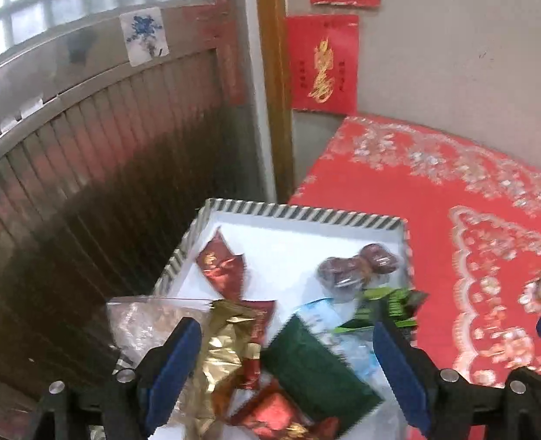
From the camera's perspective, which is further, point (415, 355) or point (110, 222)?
point (110, 222)

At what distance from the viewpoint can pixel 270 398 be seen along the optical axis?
0.156 meters

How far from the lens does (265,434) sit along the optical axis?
13.5 cm

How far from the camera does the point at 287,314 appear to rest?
0.230 meters

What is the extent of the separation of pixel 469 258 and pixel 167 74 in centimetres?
49.6

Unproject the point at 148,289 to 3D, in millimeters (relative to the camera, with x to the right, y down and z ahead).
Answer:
(-217, 117, 424)

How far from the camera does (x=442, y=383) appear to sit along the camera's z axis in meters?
0.058

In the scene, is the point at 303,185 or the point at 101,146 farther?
the point at 303,185

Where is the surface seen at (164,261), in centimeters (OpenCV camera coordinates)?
(-19.5, 7.3, 45.8)

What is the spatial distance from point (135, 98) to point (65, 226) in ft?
0.643

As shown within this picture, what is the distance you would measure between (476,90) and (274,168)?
0.575 m

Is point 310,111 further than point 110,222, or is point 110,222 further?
point 310,111

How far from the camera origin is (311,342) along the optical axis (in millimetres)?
179

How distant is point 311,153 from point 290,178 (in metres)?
0.104

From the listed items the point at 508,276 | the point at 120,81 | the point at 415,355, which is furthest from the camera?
the point at 120,81

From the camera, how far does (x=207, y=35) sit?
393 millimetres

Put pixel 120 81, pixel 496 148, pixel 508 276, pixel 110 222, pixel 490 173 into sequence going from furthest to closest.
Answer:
pixel 496 148 > pixel 490 173 > pixel 110 222 > pixel 120 81 > pixel 508 276

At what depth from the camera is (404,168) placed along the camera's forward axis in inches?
15.83

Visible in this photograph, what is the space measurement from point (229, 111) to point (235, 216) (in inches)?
12.93

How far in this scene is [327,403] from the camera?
0.495 ft

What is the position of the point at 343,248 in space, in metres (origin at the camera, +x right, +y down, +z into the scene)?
(0.078, 0.030, 0.279)

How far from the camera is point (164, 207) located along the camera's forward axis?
43.4cm

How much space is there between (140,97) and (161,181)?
0.481ft
